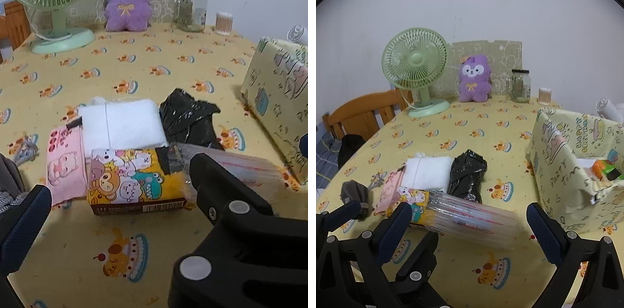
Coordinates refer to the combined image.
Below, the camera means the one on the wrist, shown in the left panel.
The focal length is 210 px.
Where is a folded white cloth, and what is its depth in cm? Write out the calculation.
Position in the image: (122, 124)
Edges: (82, 129), (160, 119)
Apparent size = √((160 - 82)² + (129 - 119)²) = 79 px
True size ≈ 7.9 cm
Depth = focal length × true size / apparent size = 210 × 7.9 / 79 = 21.0 cm
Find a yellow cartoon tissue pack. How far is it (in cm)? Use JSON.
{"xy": [131, 178], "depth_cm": 15.2}
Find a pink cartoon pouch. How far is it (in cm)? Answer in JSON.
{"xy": [65, 165], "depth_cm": 17.4}
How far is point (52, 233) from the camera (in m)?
0.14
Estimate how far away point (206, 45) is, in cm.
47.6
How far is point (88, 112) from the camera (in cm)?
22.0
